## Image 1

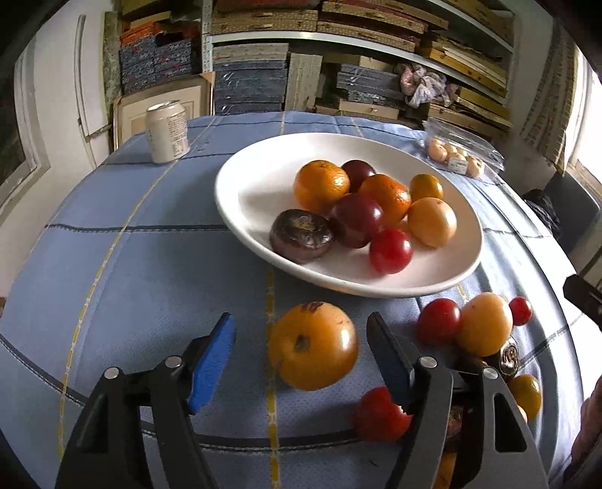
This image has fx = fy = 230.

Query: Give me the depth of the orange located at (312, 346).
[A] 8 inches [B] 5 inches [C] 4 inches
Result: C
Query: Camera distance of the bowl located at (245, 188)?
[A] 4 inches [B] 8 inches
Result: B
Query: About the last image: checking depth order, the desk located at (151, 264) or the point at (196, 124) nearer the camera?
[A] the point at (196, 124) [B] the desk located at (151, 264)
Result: B
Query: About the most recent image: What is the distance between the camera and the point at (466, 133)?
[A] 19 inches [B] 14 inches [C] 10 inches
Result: B
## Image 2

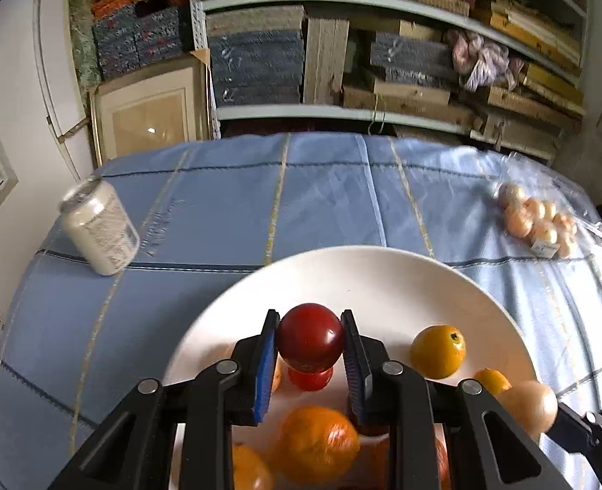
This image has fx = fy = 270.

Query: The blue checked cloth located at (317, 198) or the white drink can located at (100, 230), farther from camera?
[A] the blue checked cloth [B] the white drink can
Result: A
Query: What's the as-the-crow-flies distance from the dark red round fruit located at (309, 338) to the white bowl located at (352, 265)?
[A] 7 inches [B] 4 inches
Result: B
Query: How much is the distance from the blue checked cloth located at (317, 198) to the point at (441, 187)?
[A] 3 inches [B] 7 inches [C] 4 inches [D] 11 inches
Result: B
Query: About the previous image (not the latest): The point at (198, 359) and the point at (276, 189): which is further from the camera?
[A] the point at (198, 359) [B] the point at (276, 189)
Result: B
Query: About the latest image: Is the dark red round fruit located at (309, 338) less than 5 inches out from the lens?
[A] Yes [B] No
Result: A
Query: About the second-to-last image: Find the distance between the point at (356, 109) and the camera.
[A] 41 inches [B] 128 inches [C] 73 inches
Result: A
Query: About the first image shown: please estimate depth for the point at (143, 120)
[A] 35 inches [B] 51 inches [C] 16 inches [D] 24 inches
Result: A
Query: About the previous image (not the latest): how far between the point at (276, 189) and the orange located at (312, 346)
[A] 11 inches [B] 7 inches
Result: B
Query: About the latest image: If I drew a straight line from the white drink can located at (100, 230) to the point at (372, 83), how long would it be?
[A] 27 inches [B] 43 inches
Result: B
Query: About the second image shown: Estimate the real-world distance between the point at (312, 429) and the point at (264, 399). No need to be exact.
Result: 2 inches
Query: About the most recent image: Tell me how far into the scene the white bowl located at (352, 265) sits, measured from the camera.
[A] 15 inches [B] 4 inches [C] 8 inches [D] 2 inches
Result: C
